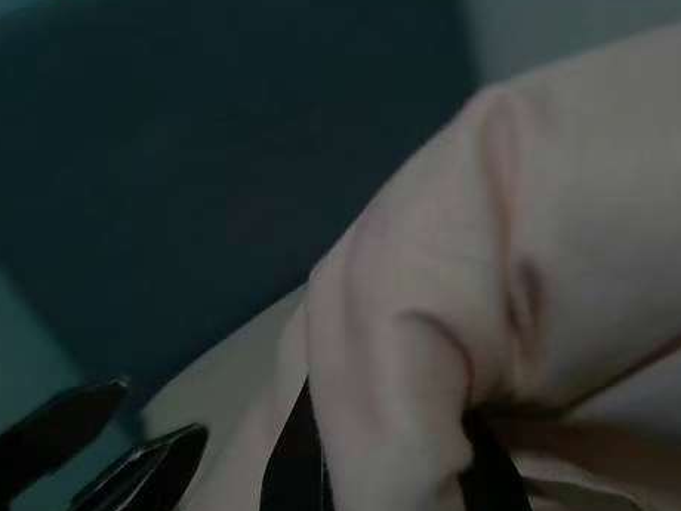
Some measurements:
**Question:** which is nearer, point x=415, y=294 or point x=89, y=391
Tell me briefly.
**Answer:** Point x=415, y=294, it seems.

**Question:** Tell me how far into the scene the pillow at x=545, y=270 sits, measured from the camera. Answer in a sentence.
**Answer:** I'd estimate 7 cm.

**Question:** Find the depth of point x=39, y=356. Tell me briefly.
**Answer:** Depth: 85 cm.

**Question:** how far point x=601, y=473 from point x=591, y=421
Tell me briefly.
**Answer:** Around 1 cm, point to point.

